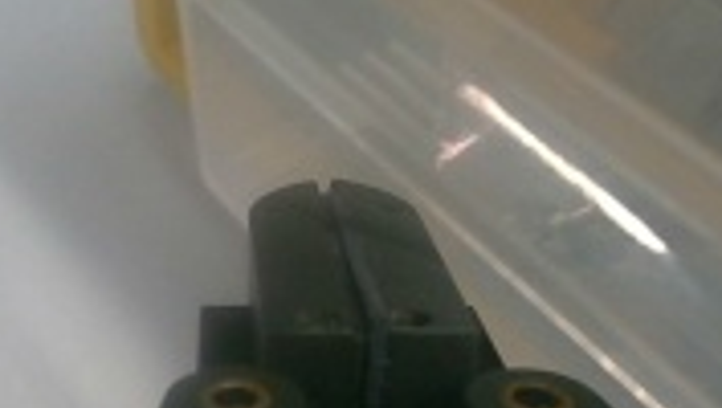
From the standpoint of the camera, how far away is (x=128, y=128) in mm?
328

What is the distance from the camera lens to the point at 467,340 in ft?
0.29

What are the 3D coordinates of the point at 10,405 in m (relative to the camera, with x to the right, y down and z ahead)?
(-0.106, 0.061, 0.256)

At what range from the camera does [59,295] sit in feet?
0.92

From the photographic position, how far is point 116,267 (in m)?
0.29

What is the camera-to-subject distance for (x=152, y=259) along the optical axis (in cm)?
29.5

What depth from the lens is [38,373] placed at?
26.4 cm

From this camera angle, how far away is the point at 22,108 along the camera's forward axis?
1.078 feet

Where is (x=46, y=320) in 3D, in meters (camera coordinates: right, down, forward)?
(-0.101, 0.038, 0.276)

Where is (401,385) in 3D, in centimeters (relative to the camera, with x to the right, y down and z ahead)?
(0.4, 1.8, 8.7)

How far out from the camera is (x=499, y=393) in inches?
3.14

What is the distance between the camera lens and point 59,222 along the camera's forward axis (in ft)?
0.98
